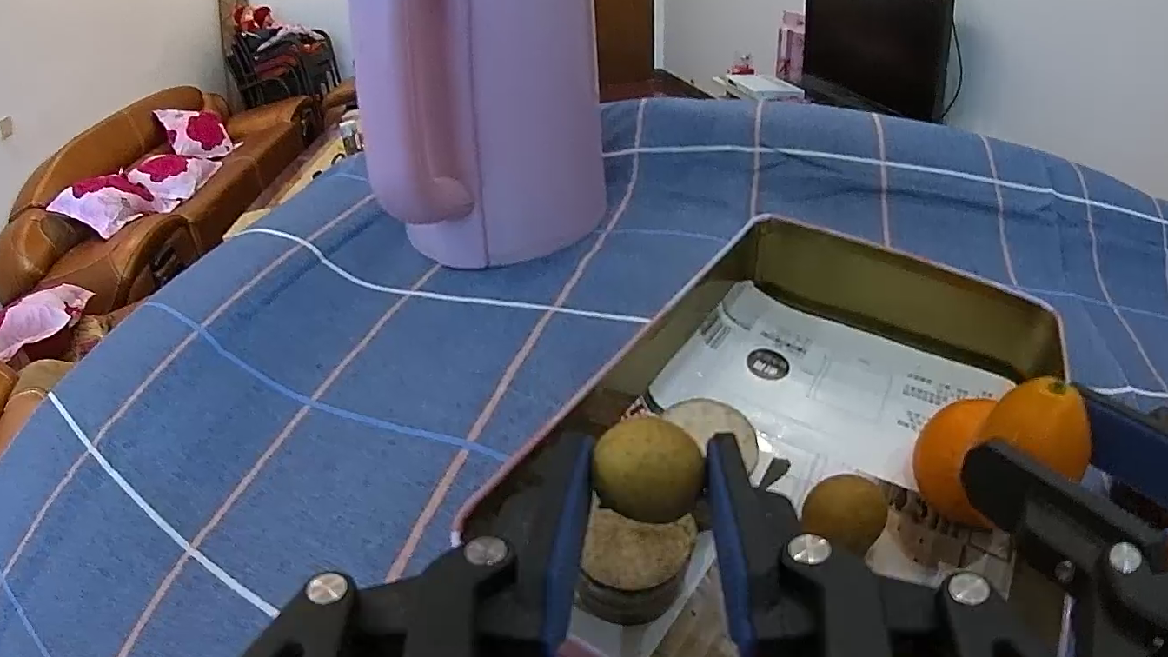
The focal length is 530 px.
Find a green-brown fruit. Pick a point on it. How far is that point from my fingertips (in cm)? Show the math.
Where the fingertips would meet: at (647, 453), depth ~ 13.1 cm
Green-brown fruit: at (646, 467), depth ~ 10.7 cm
Forward = object depth - fingertip depth = 10.7 - 13.1 = -2.4 cm
Right of the fingertips ~ 0.0 cm
Down from the fingertips ~ -0.3 cm
Straight-line distance = sqrt(forward**2 + right**2 + down**2) = sqrt((-2.4)**2 + 0.0**2 + (-0.3)**2) = 2.4 cm
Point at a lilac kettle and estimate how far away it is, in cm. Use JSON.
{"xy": [472, 9], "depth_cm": 21.7}
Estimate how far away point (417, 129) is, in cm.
20.3
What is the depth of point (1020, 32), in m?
1.067
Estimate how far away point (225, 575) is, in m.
0.129
